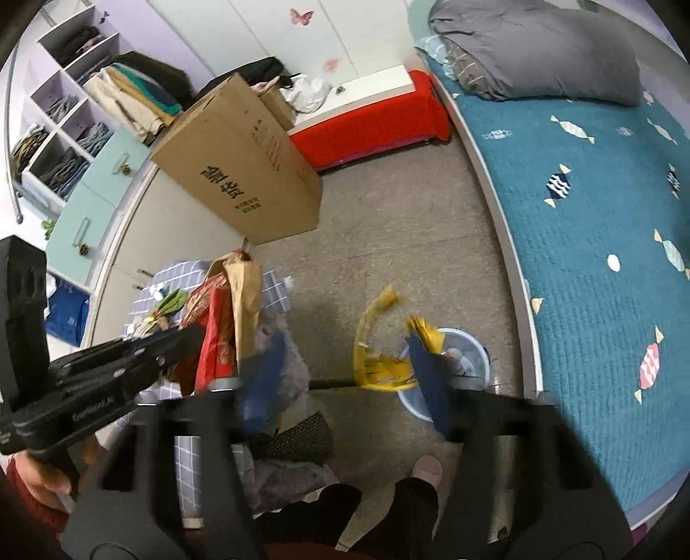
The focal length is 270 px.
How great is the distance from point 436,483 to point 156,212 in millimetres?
1538

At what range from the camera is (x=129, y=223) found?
810 millimetres

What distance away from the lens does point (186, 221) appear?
1.106 meters

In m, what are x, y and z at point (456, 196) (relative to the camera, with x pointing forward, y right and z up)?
(1.106, 0.491, 0.313)

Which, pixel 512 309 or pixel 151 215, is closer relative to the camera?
pixel 512 309

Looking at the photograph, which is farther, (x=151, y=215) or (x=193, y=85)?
(x=193, y=85)

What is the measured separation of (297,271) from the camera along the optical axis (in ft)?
4.240

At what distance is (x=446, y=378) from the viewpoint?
0.080 meters

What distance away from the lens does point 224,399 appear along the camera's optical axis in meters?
0.069

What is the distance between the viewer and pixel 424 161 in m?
1.271

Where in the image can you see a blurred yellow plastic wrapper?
[380,362]

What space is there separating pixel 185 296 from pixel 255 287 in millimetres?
398

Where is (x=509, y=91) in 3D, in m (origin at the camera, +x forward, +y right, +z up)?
(0.628, 0.547, 0.585)

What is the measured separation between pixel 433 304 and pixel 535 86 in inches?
35.30

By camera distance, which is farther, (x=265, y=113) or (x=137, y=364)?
(x=265, y=113)

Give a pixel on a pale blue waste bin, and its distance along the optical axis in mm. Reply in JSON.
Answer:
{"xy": [475, 349], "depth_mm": 616}

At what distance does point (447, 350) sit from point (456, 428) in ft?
2.595

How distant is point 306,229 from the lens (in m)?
1.378

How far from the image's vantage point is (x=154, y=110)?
859 millimetres
